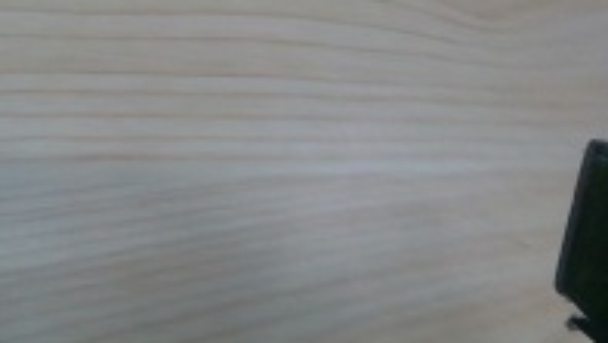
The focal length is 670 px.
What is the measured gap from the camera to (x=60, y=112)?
0.402 ft

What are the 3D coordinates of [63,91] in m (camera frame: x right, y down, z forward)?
(-0.047, -0.016, 0.125)

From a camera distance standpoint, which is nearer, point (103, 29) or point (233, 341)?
point (233, 341)

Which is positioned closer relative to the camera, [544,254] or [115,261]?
[115,261]

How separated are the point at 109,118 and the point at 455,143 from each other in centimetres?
8.1

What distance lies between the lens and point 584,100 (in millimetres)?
195

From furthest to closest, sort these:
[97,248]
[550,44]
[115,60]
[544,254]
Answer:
[550,44]
[544,254]
[115,60]
[97,248]

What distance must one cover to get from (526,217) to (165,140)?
8.4cm

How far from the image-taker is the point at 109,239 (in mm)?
114

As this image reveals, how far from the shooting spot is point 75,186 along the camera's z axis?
117mm

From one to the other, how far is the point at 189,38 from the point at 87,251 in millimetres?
57

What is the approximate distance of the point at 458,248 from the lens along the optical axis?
0.485ft

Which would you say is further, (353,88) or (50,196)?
(353,88)

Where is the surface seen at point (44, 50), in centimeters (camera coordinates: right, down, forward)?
(-5.2, -2.4, 12.8)

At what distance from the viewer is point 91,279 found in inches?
4.31

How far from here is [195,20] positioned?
15.0cm

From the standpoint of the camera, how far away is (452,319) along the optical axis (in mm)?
137

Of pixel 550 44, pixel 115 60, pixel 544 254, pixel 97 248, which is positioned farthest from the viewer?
pixel 550 44

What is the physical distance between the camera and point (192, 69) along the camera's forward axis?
0.467ft

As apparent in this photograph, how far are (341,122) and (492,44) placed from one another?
0.061 m

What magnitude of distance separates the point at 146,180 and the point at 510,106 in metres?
0.100

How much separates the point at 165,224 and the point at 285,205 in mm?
25

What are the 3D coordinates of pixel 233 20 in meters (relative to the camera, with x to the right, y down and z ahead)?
(-0.017, -0.035, 0.155)
